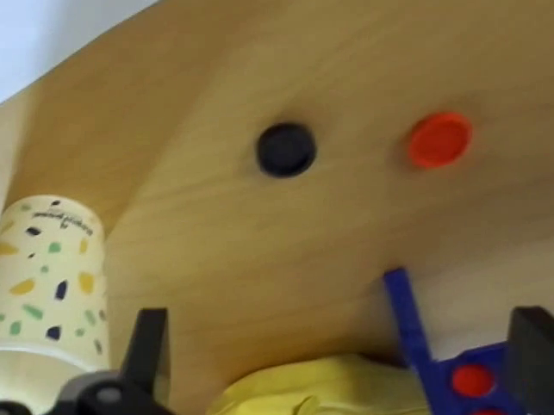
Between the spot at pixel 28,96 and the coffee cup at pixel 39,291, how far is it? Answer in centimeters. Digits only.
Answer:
9.4
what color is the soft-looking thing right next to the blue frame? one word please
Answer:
yellow
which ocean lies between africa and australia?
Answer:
the indian ocean lies between africa and australia.
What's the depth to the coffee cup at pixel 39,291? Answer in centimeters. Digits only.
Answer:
28.5
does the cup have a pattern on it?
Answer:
yes, colorful specks
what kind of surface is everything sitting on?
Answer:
a light wooden tabletop
